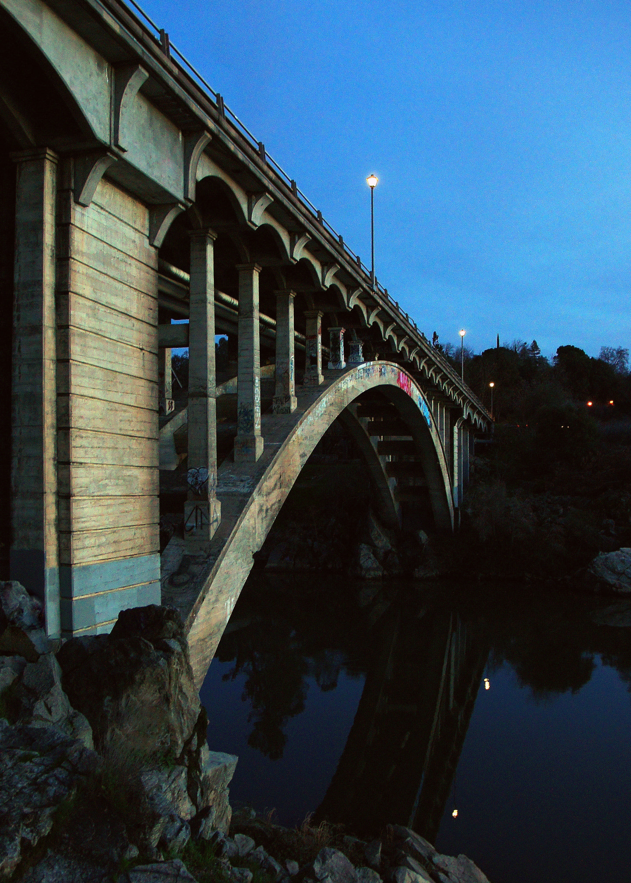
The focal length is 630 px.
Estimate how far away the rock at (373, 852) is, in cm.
862.5
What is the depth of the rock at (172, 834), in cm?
522.3
